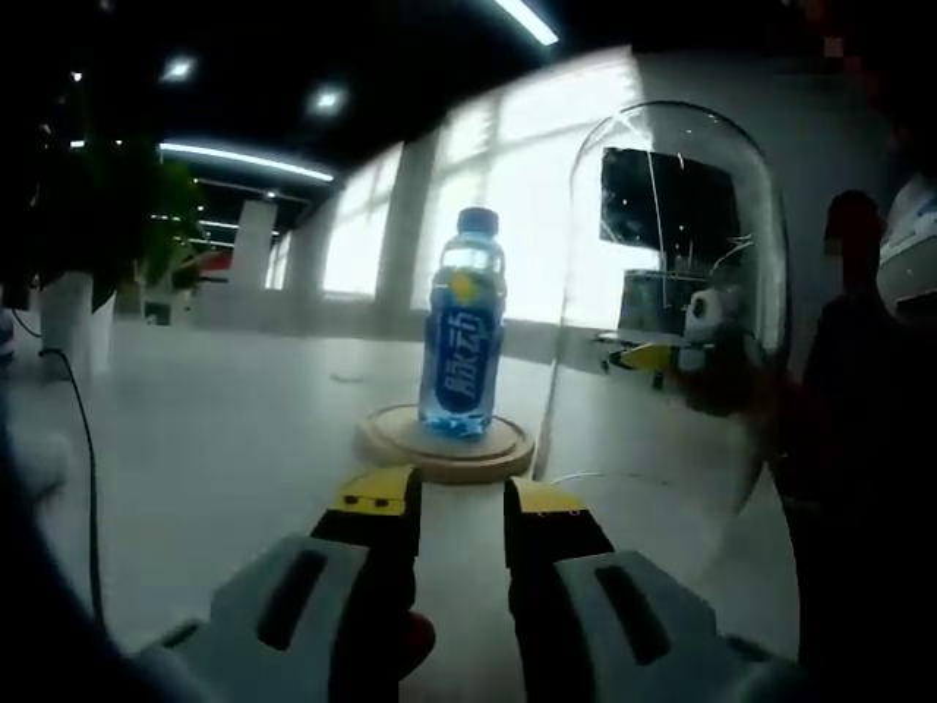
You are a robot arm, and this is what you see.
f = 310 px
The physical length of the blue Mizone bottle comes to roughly 8.1 inches.
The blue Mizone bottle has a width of 2.6 inches.
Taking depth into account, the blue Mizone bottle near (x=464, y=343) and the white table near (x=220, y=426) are 10.1 inches apart.
